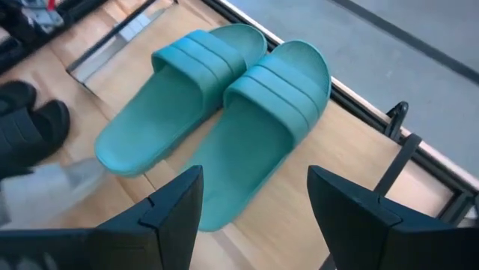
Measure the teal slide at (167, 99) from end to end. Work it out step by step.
True size ≈ 24.8 cm
Edges: (103, 164), (241, 25)
Size in the image = √((241 − 103)² + (164 − 25)²) = 196 px
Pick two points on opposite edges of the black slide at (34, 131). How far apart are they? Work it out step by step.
True size ≈ 10.6 cm
Edges: (34, 111), (34, 163)
Size in the image = 163 − 111 = 52 px
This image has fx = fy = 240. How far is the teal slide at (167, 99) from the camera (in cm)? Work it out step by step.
Depth = focal length × true size / size in the image = 240 × 24.8 / 196 = 30.4 cm
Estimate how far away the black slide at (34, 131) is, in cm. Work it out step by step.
Depth = focal length × true size / size in the image = 240 × 10.6 / 52 = 48.9 cm
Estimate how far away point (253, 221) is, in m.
0.274
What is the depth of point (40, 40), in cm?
58.9
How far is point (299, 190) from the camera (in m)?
0.281
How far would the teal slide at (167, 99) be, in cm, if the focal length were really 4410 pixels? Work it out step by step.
Depth = focal length × true size / size in the image = 4410 × 24.8 / 196 = 558.0 cm
